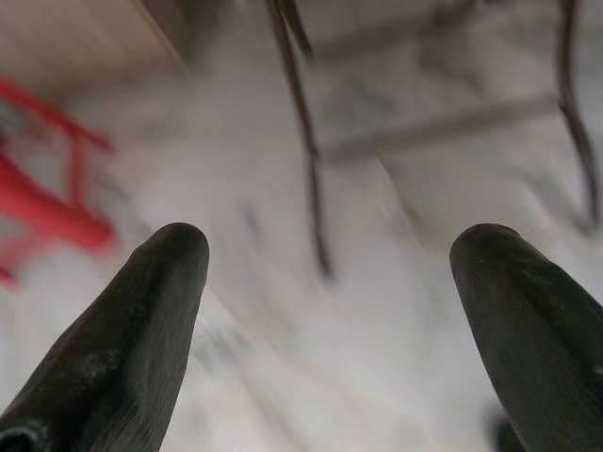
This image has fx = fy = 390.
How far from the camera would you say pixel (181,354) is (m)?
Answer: 0.081 meters
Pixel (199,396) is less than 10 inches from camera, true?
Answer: no
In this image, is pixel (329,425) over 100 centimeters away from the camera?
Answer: no
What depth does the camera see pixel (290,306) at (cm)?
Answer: 71.5 centimeters
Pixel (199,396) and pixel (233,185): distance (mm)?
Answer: 426 millimeters
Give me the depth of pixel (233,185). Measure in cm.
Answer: 83.6 centimeters
